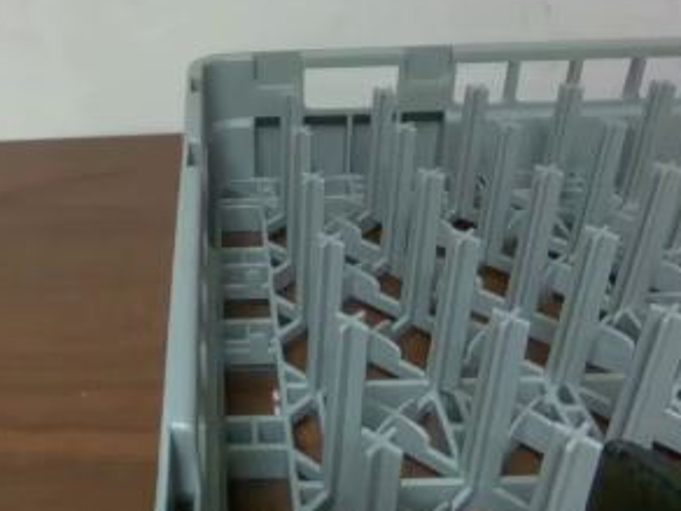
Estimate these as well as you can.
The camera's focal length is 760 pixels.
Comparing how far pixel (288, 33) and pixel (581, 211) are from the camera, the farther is pixel (288, 33).
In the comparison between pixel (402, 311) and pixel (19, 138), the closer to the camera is pixel (402, 311).
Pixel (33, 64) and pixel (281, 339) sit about 34cm from each other.
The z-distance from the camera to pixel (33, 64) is 56cm.
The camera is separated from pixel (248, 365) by 36cm.
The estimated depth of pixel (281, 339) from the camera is 37cm.
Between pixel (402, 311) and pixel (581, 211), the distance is 16cm.
